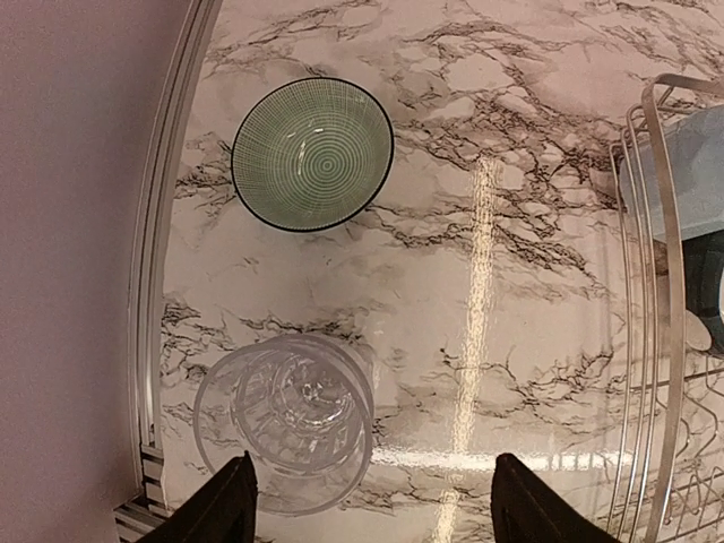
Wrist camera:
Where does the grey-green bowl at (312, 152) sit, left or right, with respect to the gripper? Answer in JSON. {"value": "left"}
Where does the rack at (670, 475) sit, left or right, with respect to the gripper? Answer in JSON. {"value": "right"}
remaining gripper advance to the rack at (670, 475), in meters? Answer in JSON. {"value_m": 0.032}
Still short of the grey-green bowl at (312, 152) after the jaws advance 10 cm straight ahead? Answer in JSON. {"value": true}
